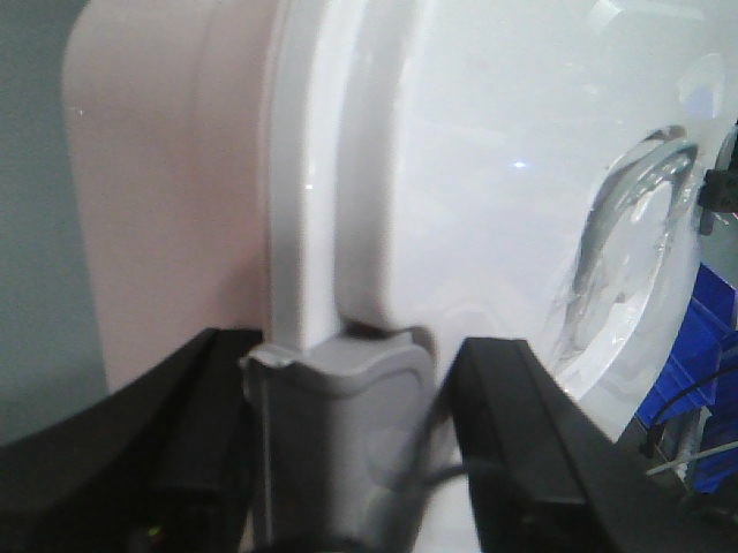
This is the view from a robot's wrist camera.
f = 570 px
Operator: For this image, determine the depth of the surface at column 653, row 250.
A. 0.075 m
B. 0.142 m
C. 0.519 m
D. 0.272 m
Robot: D
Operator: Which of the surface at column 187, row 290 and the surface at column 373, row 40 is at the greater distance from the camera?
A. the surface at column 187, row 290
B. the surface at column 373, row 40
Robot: A
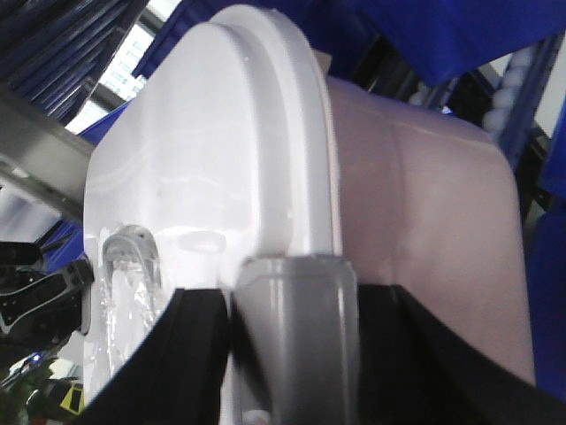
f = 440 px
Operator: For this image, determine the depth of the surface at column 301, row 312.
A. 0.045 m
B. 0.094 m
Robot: B
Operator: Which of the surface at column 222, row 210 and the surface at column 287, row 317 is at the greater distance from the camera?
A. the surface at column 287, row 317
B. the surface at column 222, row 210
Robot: B
